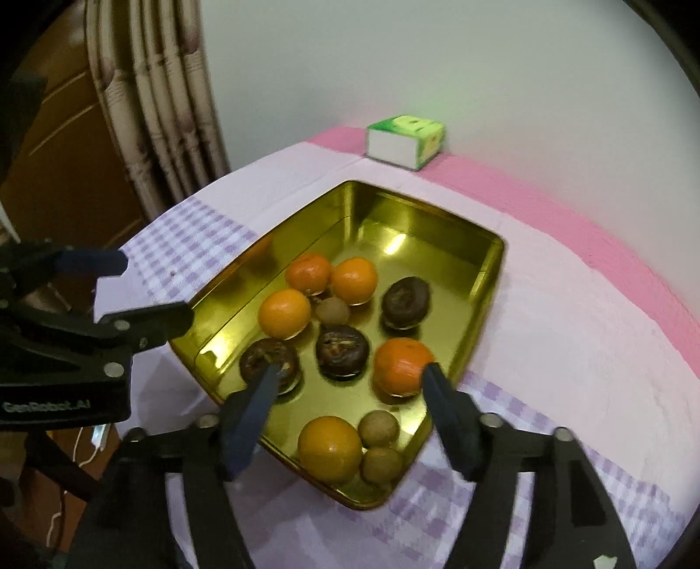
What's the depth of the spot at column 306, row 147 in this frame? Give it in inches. approx. 18.2 inches
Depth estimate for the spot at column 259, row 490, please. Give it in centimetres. approx. 13.6 centimetres
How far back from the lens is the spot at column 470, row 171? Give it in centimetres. approx. 40.0 centimetres
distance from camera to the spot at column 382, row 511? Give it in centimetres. approx. 12.8 centimetres
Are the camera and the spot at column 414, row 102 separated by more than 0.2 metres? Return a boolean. true
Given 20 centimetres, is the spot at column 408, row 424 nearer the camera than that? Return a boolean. true
